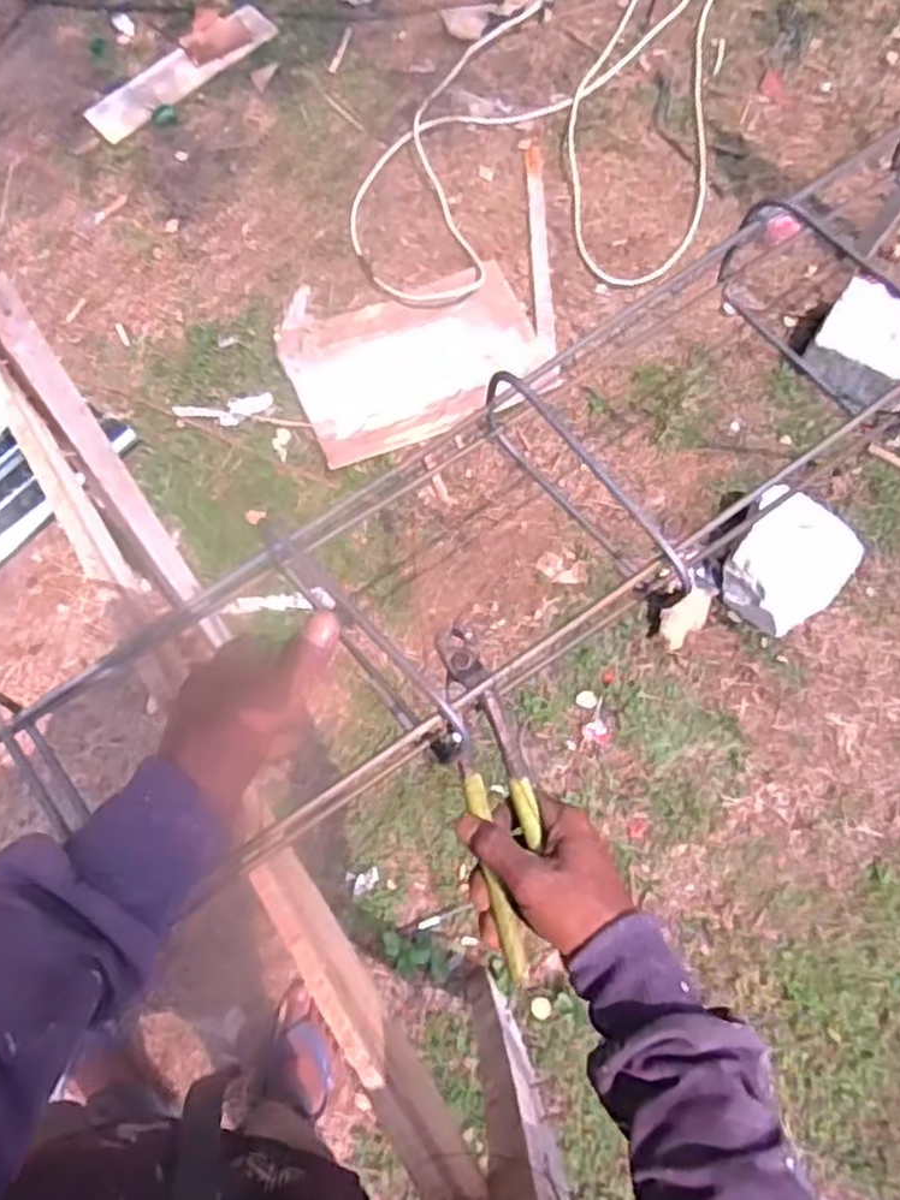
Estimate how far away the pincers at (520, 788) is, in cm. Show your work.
Edges: (449, 630), (527, 982)
Actual size ≈ 22.7 cm
Apparent size = sqrt((527 - 449)^2 + (982 - 630)^2) = 361 px
Focal length ≈ 830 px
Depth = focal length * actual size / apparent size = 830 * 22.7 / 361 = 52.2 cm
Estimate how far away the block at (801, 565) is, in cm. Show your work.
Edges: (832, 512), (747, 623)
Actual size ≈ 23.9 cm
Apparent size = sqrt((832 - 747)^2 + (623 - 512)^2) = 140 px
Depth = focal length * actual size / apparent size = 830 * 23.9 / 140 = 141.7 cm
